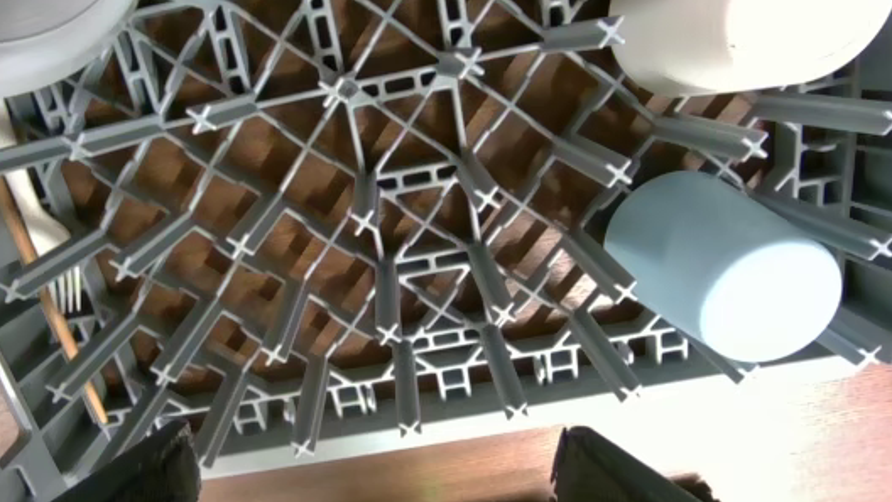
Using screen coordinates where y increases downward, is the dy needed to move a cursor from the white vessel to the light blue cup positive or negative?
Positive
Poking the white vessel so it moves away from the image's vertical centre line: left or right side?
Left
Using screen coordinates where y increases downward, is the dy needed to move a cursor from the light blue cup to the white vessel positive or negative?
Negative
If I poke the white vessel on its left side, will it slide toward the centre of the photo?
No
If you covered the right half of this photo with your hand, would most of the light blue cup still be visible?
No
